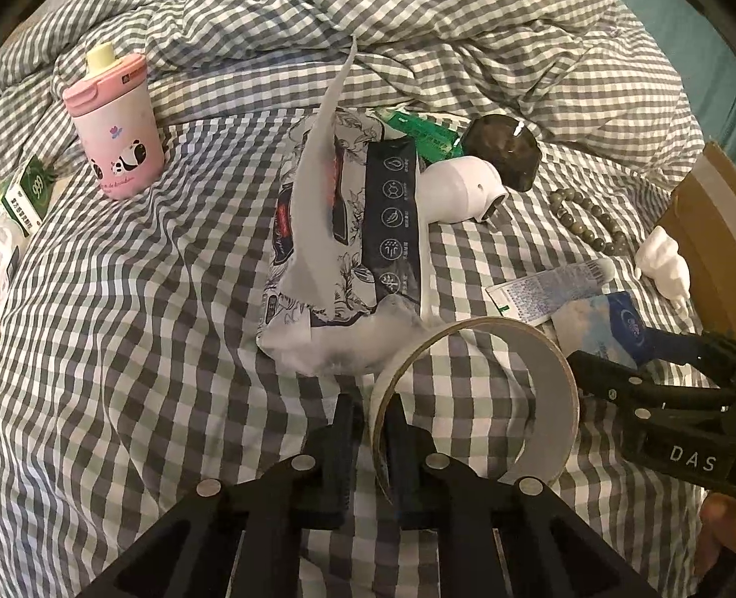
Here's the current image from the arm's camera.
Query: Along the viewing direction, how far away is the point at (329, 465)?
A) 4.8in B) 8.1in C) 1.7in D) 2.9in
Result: D)
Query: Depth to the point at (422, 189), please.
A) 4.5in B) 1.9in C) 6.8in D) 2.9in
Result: C)
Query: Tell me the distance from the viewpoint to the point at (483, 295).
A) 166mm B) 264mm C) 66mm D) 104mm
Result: A)
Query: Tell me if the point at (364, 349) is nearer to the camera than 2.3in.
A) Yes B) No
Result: B)
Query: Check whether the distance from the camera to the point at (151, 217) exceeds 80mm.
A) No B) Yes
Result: B)
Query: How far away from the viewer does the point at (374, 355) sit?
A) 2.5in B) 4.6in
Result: B)
